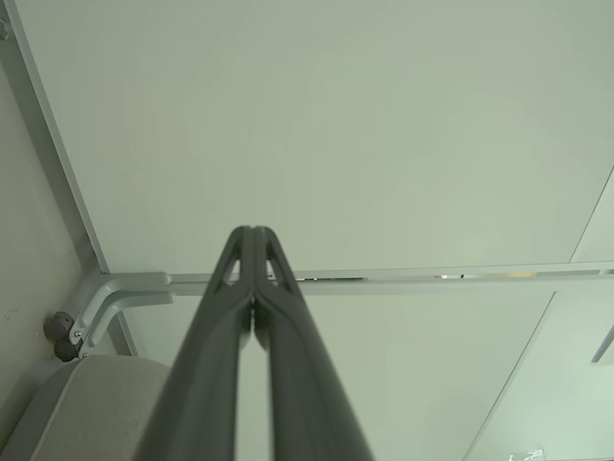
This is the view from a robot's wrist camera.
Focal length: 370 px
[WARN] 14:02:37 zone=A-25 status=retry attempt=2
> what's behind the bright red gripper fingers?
The gripper fingers are grey, not red, and behind them are large pale panels.
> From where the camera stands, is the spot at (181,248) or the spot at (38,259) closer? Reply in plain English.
The spot at (38,259), it seems.
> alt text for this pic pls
A robot gripper points toward large, pale panels, with caster wheels on the left.
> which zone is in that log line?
A-25
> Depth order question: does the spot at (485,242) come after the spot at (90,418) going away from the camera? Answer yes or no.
Yes
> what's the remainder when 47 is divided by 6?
The remainder is 5, since 6 times 7 is 42.
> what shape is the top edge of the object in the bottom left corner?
It's rounded, curving over at the top.
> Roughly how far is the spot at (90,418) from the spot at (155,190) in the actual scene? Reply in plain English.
452 millimetres
